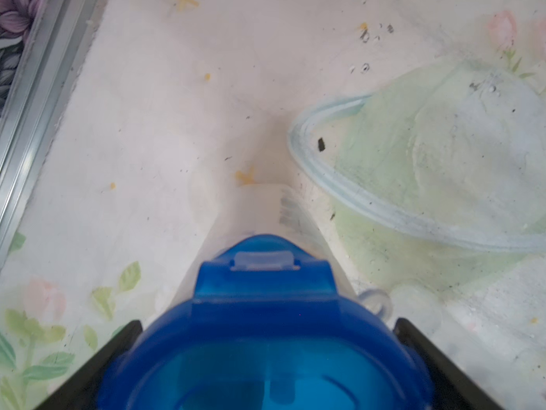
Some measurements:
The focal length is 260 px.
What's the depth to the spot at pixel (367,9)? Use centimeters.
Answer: 19cm
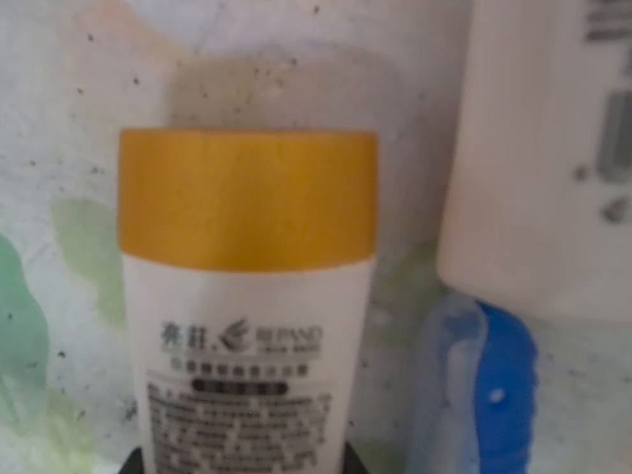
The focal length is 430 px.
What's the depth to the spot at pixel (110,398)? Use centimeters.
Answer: 9cm
